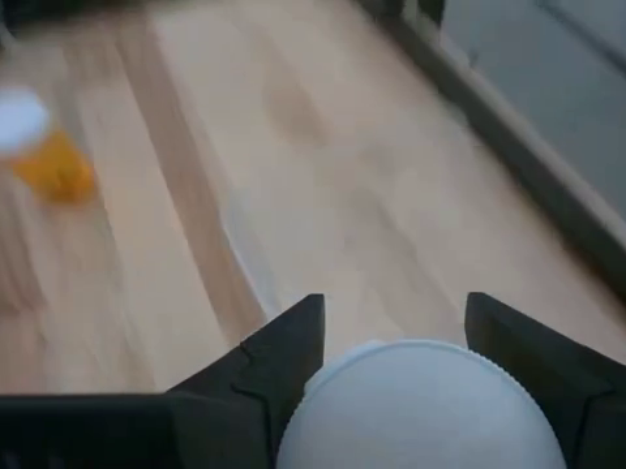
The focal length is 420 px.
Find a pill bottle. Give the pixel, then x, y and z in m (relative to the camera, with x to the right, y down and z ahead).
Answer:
[423, 407], at (0.017, 0.027, 0.065)

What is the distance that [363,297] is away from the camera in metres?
0.263

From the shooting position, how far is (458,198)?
0.294 metres

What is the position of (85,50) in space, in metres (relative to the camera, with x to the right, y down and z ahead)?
(-0.205, -0.168, 0.405)

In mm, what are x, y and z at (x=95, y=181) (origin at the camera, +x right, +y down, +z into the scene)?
(-157, -39, 325)

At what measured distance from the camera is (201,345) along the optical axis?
0.845 ft

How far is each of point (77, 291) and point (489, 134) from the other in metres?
0.304

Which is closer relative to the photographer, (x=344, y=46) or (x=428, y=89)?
(x=428, y=89)

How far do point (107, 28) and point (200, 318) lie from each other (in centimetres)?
31.9

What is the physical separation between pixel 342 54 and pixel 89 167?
0.744 ft

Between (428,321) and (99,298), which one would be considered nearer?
(428,321)

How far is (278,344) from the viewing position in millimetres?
76

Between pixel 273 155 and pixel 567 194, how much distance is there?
0.212 meters

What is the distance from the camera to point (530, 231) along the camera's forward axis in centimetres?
27.6

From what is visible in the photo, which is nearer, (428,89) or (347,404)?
(347,404)

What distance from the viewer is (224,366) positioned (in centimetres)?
6.8

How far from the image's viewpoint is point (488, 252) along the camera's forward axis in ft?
0.891

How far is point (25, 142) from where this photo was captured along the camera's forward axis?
0.264m
